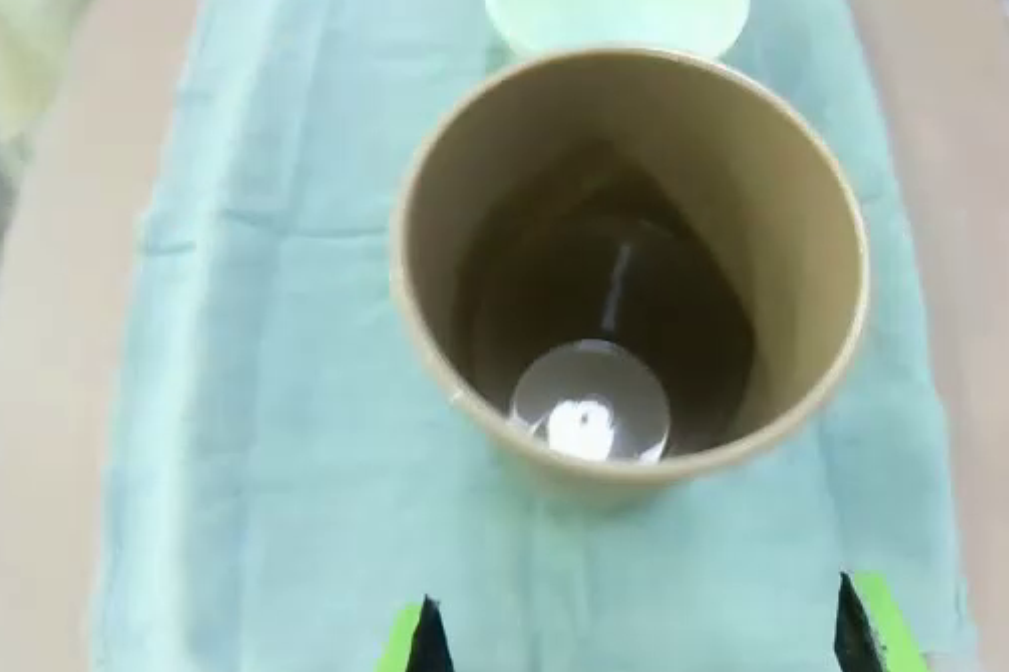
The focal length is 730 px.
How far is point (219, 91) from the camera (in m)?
0.322
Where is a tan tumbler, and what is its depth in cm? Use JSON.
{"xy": [628, 247], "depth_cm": 21.2}
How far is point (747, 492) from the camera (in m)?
0.274
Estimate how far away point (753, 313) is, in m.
0.187
